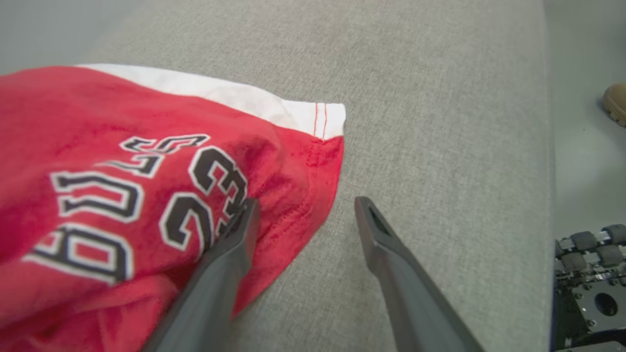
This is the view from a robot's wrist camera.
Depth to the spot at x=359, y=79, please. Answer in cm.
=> 16.0 centimeters.
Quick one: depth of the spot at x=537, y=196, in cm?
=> 12.6 centimeters.
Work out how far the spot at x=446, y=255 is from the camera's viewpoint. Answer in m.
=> 0.108 meters.
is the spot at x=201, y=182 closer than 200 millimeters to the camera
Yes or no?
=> Yes.
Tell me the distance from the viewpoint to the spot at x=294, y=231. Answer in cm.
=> 11.1 centimeters.
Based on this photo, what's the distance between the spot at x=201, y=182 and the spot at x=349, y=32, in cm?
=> 17.1 centimeters.
